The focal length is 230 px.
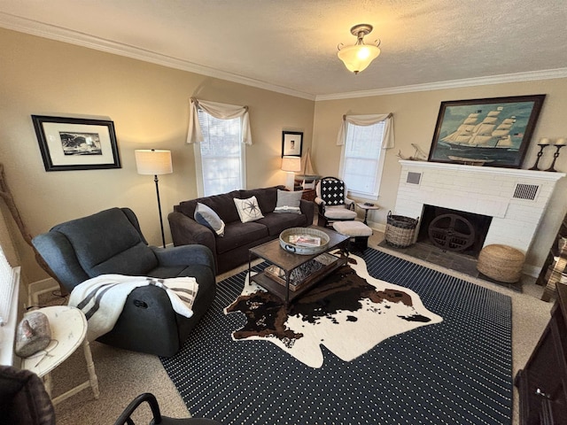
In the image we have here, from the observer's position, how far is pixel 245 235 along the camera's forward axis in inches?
120

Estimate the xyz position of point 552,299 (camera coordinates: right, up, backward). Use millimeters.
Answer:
(2979, -967, -2555)

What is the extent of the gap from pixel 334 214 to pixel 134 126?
3.08m

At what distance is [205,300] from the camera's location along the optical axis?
2.06 meters

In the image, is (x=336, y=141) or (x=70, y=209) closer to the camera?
(x=70, y=209)

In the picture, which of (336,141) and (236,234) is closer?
(236,234)

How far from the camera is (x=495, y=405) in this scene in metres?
1.51

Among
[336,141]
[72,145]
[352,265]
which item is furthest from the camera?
[336,141]

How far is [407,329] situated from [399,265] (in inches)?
49.9

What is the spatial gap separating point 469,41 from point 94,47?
3649mm

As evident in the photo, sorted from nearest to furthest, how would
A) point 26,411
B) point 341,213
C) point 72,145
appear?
point 26,411
point 72,145
point 341,213

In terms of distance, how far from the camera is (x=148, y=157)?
263 cm

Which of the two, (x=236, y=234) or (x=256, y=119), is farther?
(x=256, y=119)

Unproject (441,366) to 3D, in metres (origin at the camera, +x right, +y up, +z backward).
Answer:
(1.22, -1.19, -1.78)

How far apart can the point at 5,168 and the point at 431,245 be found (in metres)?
5.41

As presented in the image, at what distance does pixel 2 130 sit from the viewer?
6.91 feet

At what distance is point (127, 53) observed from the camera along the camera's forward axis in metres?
2.59

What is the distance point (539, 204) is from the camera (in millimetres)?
2865

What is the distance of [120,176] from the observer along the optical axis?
281 cm

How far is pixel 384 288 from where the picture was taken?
2.70 m

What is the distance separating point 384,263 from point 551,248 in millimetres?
1885

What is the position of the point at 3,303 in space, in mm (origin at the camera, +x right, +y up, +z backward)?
(-1698, -552, -1400)

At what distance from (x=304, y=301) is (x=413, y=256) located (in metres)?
2.08
